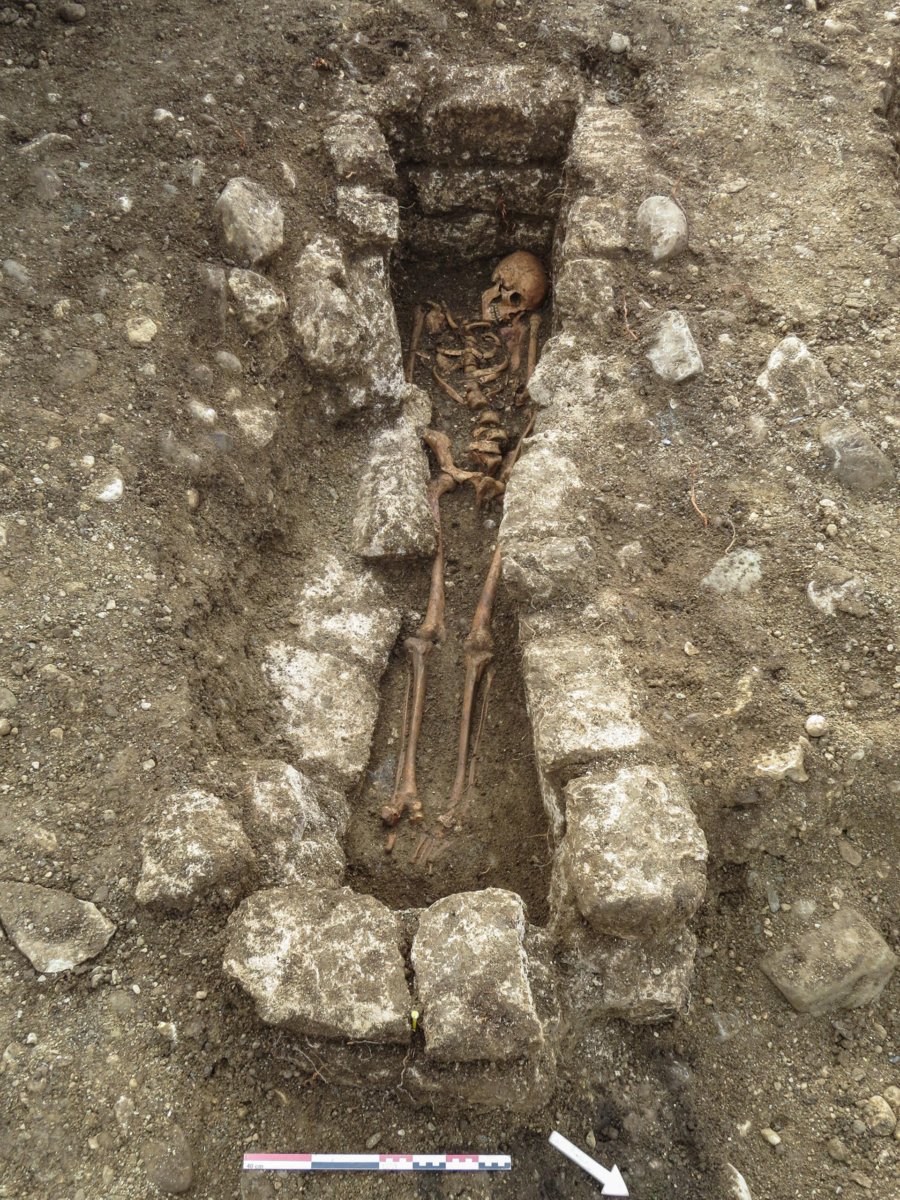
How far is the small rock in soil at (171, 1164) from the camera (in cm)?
223.0
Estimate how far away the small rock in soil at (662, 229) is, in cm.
403.1
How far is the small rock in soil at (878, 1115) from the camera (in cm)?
256.4
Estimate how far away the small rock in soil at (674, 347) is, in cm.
373.2
